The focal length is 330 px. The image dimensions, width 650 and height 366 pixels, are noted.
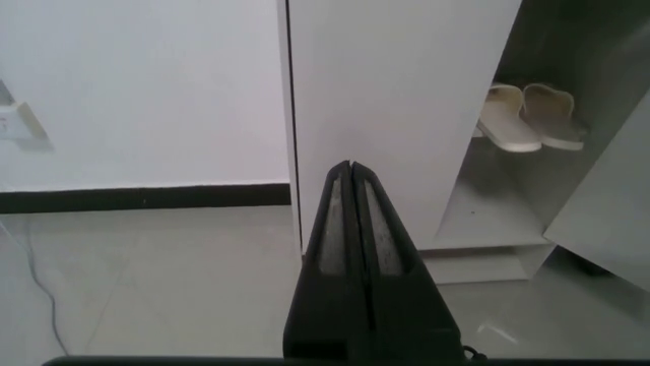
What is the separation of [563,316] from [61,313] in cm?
107.7

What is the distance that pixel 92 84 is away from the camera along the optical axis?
0.679m

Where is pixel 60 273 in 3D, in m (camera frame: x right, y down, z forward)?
(-0.610, 0.201, 0.767)

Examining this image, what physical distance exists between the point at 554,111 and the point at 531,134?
0.110 meters

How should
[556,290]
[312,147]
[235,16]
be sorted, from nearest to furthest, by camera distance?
[312,147] < [235,16] < [556,290]

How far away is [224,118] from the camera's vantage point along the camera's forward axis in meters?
0.747

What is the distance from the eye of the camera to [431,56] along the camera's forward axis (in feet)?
1.288

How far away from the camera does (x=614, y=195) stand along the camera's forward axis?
55.2 centimetres

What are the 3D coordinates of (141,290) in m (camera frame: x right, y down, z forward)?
(-0.407, 0.230, 0.740)

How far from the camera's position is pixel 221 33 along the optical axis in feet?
2.063

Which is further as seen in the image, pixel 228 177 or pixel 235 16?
pixel 228 177

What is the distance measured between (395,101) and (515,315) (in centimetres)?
58.4

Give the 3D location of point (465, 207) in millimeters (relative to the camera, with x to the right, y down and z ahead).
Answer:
(310, 46, 733)

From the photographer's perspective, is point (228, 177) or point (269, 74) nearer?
point (269, 74)

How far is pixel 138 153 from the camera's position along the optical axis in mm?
792

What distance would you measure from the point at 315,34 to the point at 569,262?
84.5 cm

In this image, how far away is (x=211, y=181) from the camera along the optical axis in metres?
0.859

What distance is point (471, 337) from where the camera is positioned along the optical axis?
685 mm

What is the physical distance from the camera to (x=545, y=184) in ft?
2.229

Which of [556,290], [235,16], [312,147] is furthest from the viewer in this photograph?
[556,290]

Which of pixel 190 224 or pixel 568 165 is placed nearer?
pixel 568 165

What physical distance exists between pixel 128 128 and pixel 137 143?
4.1 centimetres

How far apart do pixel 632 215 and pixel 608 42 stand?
0.283 metres
